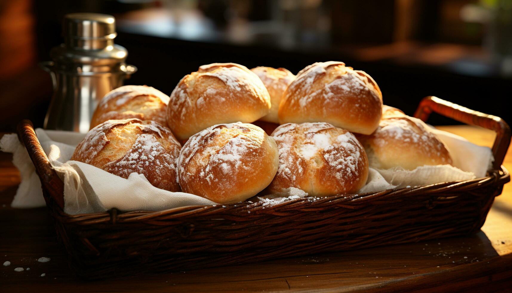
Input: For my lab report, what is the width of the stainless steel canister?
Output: About 4.2 inches.
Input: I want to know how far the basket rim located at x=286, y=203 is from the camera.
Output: Its depth is about 26.3 inches.
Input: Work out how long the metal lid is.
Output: 2.7 inches end to end.
